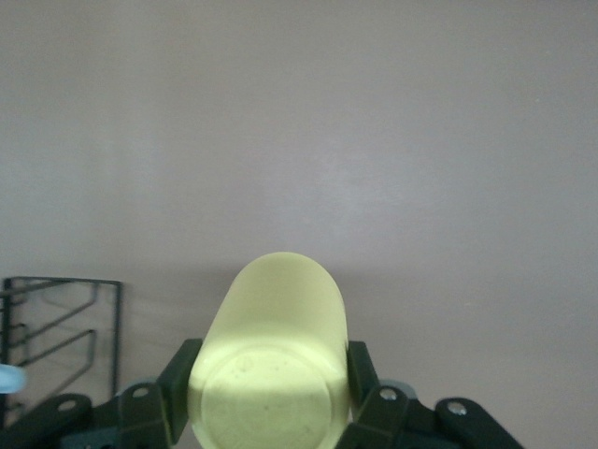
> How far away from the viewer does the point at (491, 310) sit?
It's roughly 38.8 cm from the lens.
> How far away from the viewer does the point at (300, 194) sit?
It's roughly 39.8 cm from the lens.
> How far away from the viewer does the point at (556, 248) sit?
It's roughly 38.5 cm from the lens.
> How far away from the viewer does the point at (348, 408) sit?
It's roughly 13.4 cm from the lens.
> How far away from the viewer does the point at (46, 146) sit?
It's roughly 41.1 cm from the lens.
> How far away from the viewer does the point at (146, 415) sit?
It's roughly 10.2 cm from the lens.
